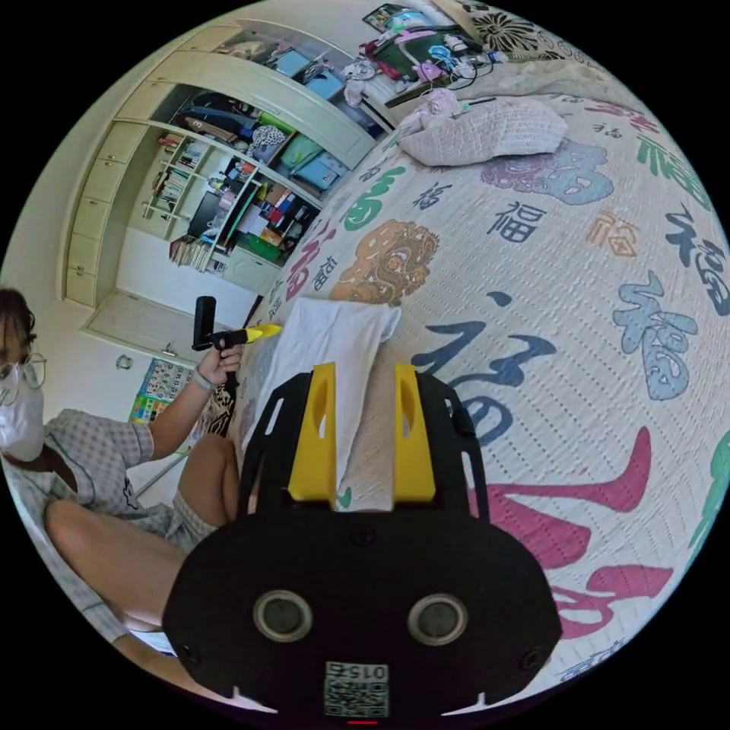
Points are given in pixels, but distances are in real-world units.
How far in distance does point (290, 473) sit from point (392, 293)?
192 millimetres

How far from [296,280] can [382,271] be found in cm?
27.4

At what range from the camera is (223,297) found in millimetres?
2188

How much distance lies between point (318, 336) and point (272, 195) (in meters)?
1.827

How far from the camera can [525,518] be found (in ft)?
0.273

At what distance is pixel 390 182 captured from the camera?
286 mm

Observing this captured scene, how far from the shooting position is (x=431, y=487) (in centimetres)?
6.0

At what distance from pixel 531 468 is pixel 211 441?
0.674 meters

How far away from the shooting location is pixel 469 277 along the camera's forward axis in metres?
0.153

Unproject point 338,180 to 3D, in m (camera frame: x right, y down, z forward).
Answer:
(-0.240, -1.622, 1.382)

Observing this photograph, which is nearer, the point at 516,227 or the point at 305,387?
the point at 305,387

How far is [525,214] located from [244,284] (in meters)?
2.196

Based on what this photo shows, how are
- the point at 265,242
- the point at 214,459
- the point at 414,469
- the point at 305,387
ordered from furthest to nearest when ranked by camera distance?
the point at 265,242
the point at 214,459
the point at 305,387
the point at 414,469

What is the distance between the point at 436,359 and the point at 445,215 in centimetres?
16.8

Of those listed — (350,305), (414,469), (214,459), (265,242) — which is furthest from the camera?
(265,242)

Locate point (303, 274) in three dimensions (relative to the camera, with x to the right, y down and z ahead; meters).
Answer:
(-0.135, -0.205, 0.413)

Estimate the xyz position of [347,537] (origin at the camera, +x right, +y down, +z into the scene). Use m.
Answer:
(-0.005, 0.041, 0.044)

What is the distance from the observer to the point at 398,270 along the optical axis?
0.216 m

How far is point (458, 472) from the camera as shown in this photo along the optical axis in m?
0.064

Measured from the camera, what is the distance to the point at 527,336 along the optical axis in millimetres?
113

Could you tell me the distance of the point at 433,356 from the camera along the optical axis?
159 millimetres

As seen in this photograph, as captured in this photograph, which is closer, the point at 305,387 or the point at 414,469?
the point at 414,469
